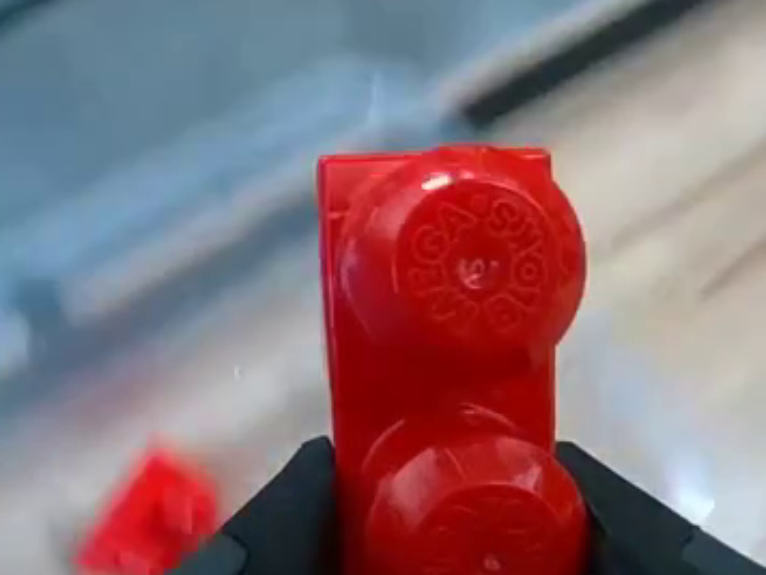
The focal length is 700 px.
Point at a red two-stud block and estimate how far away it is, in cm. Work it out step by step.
Position in the image: (446, 375)
Edges: (332, 405), (553, 398)
Span in the image = sqrt((553 - 332)^2 + (405 - 398)^2) = 221 px
Real span ≈ 2.9 cm
Depth = focal length * real span / span in the image = 700 * 2.9 / 221 = 9.2 cm
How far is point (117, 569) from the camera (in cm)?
32.4
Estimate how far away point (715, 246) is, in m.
0.37
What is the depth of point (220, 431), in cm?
36.1
